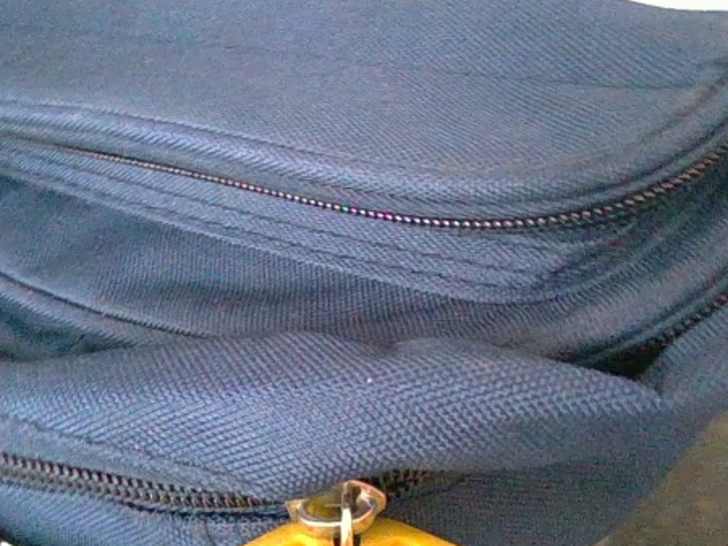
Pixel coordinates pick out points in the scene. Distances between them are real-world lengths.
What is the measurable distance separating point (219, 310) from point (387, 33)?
0.066 meters

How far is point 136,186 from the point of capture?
13.3 centimetres

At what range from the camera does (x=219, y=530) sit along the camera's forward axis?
0.326 ft

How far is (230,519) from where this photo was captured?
9.7 centimetres

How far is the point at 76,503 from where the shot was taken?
0.108 m

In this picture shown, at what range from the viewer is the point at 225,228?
0.129m

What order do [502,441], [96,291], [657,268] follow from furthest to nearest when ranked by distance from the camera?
[96,291], [657,268], [502,441]

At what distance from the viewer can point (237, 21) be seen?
0.459 ft

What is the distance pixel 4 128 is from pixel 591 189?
0.413 ft

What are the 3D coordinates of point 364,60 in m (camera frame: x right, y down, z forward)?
(0.000, -0.042, 0.127)

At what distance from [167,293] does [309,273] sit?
3.1cm

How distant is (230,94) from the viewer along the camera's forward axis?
0.128m

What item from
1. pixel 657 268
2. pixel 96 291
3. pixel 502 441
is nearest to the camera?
pixel 502 441

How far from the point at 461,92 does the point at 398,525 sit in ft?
0.254

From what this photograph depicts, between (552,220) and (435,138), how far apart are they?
25mm

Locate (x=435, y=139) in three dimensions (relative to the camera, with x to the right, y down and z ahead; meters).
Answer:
(0.013, -0.024, 0.115)

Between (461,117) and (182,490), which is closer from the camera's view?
(182,490)

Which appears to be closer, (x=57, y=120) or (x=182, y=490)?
(x=182, y=490)

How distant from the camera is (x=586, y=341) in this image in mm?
113

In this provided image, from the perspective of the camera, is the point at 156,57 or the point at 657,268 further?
the point at 156,57

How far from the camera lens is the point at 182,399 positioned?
0.092 meters

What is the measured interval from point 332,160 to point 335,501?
60mm

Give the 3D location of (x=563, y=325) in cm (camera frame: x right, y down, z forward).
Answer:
(3.6, 1.0, 11.5)
